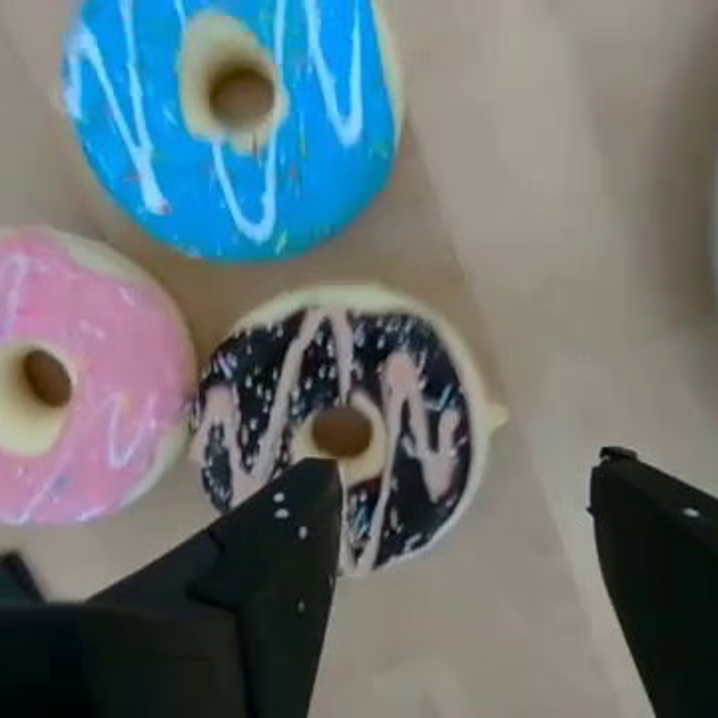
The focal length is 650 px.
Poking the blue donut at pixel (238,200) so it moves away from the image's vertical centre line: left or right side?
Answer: right
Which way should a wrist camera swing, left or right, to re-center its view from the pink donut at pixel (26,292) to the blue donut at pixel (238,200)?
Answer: right
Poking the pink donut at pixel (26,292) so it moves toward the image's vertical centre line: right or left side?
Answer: left
